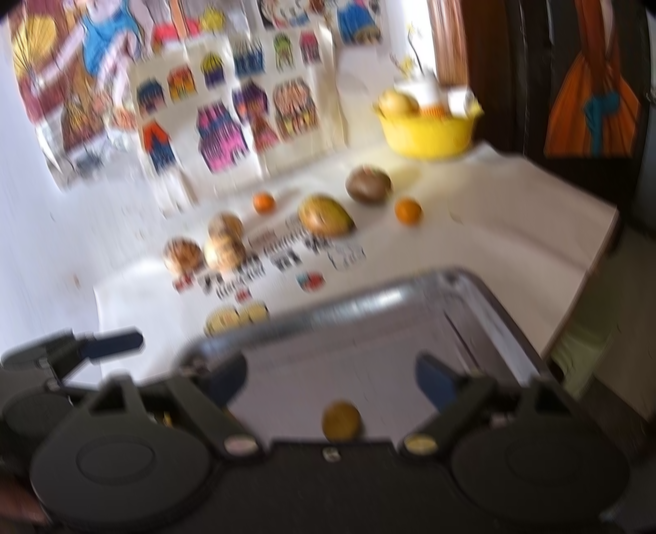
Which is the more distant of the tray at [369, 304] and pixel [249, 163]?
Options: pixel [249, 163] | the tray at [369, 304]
pixel [249, 163]
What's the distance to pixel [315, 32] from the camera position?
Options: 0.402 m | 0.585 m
0.402 m
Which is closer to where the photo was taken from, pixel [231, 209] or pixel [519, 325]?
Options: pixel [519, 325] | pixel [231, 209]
pixel [519, 325]
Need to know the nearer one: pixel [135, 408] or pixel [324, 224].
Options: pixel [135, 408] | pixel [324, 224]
pixel [135, 408]
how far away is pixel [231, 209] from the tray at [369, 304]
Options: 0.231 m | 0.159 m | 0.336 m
0.336 m
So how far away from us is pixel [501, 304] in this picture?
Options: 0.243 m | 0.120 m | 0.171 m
0.243 m
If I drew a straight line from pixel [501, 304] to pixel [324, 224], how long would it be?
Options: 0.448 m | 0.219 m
0.219 m
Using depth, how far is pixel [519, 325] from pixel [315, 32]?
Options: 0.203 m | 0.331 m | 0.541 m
0.541 m
